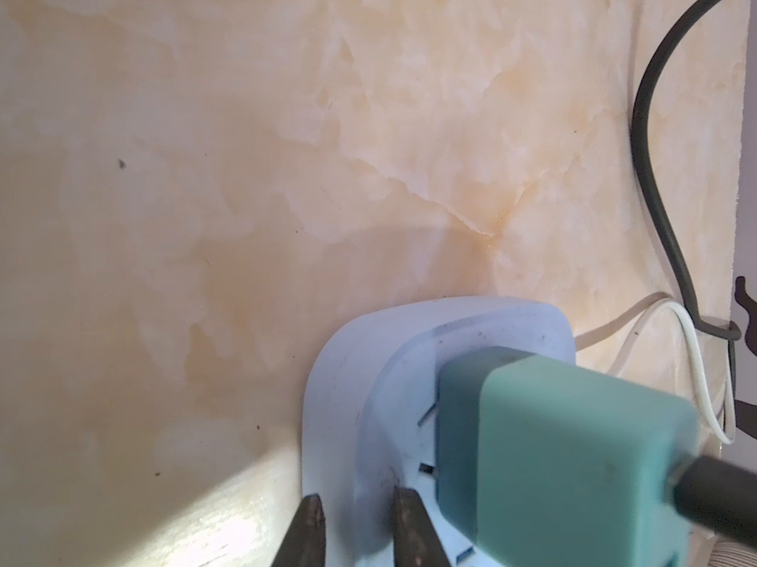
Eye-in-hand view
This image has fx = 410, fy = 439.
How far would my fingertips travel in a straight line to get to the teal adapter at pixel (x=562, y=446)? 0.050 meters
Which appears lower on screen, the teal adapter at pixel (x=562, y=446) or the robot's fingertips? the robot's fingertips
